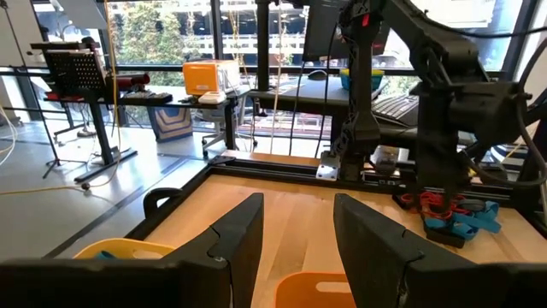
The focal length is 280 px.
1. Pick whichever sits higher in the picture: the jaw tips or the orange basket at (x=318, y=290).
the jaw tips
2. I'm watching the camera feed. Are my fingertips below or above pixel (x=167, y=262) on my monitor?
above
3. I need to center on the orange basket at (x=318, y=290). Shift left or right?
right
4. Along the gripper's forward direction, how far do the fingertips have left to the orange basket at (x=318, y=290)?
6.0 inches
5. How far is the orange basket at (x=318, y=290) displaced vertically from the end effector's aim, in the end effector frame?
down 7.9 inches
